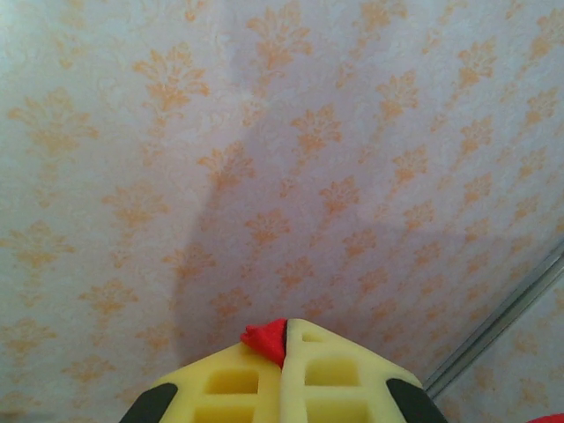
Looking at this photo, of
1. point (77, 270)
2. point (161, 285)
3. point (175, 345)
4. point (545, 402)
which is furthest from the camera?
point (545, 402)

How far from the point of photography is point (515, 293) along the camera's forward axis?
0.719m

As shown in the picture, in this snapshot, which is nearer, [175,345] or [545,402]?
[175,345]

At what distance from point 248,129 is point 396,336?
52.8 centimetres

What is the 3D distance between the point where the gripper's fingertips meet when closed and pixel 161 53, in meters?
0.241

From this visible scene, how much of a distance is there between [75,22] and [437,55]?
0.316m

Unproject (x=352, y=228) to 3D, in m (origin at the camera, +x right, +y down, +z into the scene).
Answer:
(0.096, 0.021, 0.444)

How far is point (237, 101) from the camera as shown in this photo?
0.299m

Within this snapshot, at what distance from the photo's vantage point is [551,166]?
515mm

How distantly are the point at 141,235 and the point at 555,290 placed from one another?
2.554 ft

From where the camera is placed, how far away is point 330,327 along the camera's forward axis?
1.841 ft

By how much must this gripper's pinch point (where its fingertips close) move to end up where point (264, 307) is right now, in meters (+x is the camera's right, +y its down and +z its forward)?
(-0.019, 0.095, 0.379)

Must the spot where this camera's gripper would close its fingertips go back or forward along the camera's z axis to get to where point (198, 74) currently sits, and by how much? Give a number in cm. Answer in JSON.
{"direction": "forward", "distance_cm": 18.2}

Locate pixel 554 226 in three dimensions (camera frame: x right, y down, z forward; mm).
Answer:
(505, 27, 625)

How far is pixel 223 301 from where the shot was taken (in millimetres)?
438

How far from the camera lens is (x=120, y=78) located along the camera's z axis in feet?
0.847

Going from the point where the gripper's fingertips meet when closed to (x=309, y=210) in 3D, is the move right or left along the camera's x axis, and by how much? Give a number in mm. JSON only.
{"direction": "right", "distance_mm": 36}

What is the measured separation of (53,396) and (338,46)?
1.691 feet

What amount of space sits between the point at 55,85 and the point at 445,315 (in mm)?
723

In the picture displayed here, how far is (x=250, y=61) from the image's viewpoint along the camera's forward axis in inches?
11.14

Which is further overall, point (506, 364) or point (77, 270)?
point (506, 364)

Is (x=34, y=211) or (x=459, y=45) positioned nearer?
(x=34, y=211)

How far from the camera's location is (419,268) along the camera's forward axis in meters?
0.552

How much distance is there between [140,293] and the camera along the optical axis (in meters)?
0.384

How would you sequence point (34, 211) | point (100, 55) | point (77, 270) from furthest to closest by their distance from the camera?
point (77, 270) → point (34, 211) → point (100, 55)

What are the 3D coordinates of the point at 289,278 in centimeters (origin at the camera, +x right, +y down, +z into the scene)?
(1.5, 8.8, 45.8)

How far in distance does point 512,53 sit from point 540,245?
0.436 m
